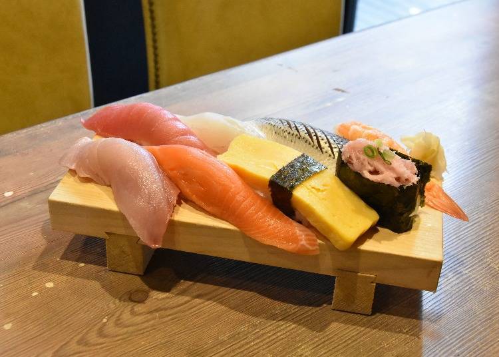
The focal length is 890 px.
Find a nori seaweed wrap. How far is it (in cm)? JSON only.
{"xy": [388, 194], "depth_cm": 47.2}
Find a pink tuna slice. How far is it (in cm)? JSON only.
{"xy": [142, 125], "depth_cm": 54.6}
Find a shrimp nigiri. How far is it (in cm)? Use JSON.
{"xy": [430, 188], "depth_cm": 51.7}
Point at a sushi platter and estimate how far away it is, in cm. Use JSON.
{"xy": [261, 196], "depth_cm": 49.6}
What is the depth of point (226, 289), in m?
0.514
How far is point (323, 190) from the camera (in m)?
0.479
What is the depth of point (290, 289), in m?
0.517
